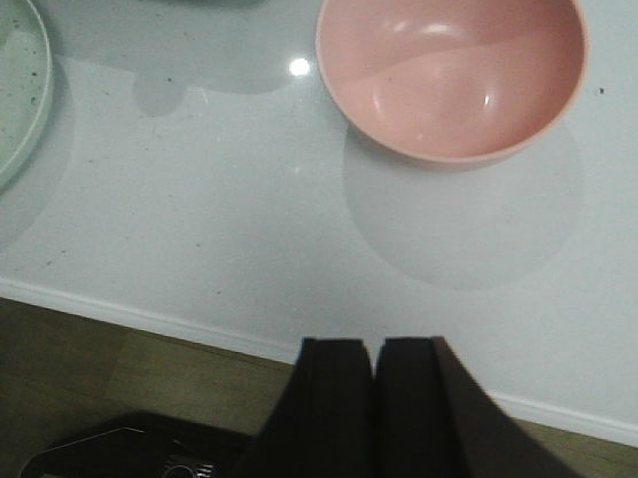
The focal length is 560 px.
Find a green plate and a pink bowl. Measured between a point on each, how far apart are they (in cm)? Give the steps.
Green plate: at (26, 87), depth ≈ 33.4 cm
Pink bowl: at (452, 63), depth ≈ 32.5 cm
Gap in the image plane ≈ 24.8 cm
Depth gap = 33.4 - 32.5 = 0.9 cm
Total distance = √(gap in the image plane² + depth gap²) = √(24.8² + 0.9²) = 24.8 cm
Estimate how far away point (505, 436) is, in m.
0.078
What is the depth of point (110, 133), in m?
0.331
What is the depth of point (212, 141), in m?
0.331
